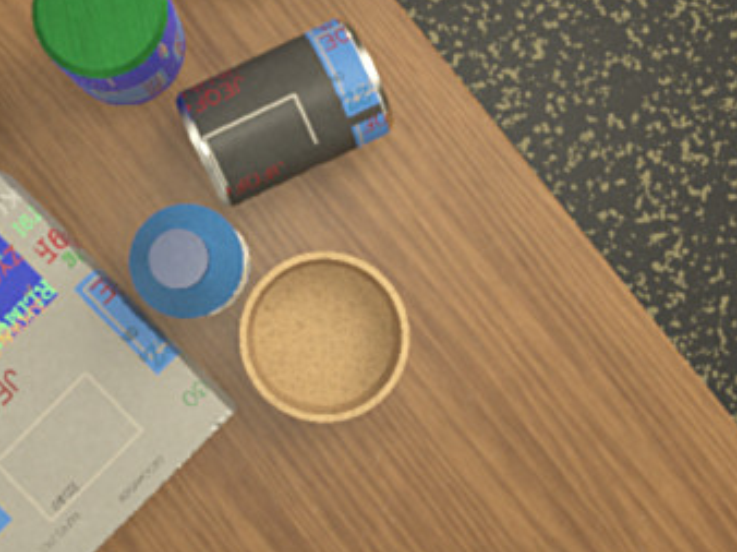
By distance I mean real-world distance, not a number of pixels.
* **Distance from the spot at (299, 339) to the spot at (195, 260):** 15.1 cm
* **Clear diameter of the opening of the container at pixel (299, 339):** 9.0 cm
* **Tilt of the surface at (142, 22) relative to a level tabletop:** 0 degrees
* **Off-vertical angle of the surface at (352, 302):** 90 degrees
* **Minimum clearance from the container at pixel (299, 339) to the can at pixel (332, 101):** 4.2 cm
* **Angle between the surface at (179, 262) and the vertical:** 90 degrees
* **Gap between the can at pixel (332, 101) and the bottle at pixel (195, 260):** 0.8 cm
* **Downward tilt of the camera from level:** 87 degrees
